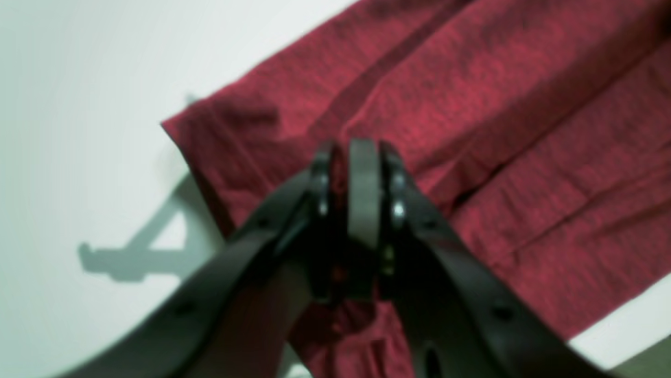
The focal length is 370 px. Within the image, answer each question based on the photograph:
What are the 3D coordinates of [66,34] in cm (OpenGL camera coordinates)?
(-12.5, 7.2, -18.0)

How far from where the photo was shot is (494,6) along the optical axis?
162 millimetres

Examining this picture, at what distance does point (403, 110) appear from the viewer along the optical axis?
0.166m

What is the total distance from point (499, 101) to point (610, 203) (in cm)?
7.4

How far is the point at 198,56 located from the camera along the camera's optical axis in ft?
0.577

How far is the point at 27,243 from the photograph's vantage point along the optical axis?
189 mm

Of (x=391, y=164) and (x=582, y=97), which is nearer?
(x=391, y=164)

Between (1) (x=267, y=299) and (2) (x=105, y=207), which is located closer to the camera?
(1) (x=267, y=299)

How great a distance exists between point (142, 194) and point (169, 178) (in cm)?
1.6

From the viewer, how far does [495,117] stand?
0.533 feet

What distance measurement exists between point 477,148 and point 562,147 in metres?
0.044

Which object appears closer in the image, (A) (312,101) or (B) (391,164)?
(B) (391,164)

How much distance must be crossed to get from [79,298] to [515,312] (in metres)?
0.205

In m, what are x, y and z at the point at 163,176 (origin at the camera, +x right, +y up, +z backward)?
(-0.081, 0.006, -0.181)

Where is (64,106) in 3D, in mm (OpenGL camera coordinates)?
(-128, 39, -182)

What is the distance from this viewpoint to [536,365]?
0.050m

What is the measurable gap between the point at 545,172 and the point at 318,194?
0.420 feet

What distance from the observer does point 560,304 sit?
0.170 meters

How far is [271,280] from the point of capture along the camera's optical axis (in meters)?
0.081

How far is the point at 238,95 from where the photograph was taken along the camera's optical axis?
172mm

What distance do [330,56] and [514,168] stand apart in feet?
0.330
